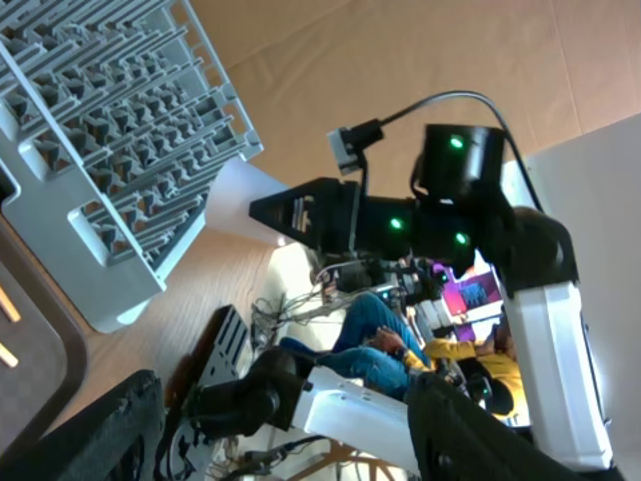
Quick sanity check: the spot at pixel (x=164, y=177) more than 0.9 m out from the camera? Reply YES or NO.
NO.
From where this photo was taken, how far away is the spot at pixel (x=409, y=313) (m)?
Approximately 2.452 m.
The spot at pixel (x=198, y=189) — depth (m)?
Approximately 0.677 m.
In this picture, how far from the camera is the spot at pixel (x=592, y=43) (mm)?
Approximately 790 mm.
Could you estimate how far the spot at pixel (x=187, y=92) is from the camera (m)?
Approximately 0.780 m.
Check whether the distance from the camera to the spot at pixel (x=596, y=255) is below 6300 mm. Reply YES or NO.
YES.
